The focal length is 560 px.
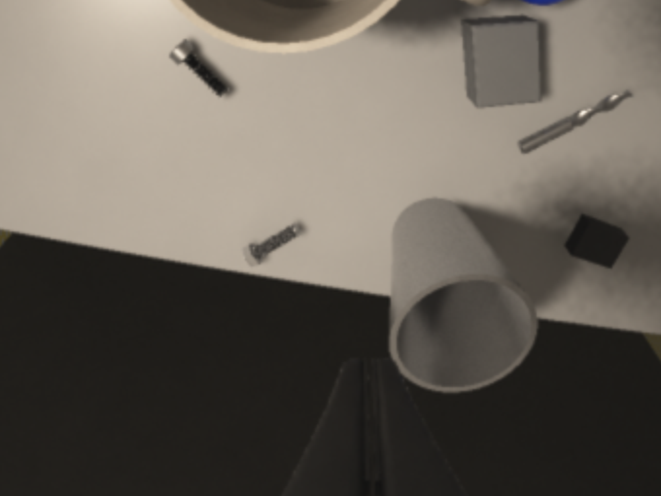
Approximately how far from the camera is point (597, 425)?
2.559 feet

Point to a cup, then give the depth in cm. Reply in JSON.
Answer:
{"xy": [459, 316], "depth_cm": 29.4}

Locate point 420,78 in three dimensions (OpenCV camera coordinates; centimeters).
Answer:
(4.6, -8.8, 27.8)

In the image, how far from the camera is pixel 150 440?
2.038 feet

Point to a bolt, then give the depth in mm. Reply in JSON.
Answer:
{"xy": [195, 65], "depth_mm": 266}

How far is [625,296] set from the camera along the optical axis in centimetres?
34.9

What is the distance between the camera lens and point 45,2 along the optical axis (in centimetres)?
25.3

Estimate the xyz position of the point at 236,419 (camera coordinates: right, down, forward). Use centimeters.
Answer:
(-12.1, 21.6, 68.1)

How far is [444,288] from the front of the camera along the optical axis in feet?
1.033

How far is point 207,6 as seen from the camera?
0.573ft

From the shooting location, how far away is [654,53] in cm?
26.5

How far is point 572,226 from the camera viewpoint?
32.1 centimetres

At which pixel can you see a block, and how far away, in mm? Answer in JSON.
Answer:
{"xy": [502, 61], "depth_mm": 247}
